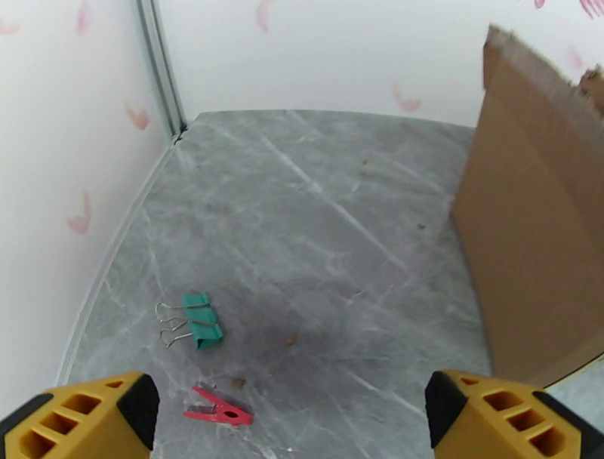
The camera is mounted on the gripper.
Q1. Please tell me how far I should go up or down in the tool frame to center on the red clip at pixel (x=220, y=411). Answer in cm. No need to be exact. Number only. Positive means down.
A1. 13

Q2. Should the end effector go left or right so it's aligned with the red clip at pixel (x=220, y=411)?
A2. left

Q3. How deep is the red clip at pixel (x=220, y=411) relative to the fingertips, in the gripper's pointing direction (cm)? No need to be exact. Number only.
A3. 7

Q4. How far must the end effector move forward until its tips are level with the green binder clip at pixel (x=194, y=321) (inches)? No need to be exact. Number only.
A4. 5

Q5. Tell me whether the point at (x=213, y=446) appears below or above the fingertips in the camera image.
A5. below

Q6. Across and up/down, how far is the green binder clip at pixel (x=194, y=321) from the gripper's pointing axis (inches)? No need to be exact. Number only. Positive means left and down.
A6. 3, 4

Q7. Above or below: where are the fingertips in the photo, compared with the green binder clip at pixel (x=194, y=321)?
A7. below

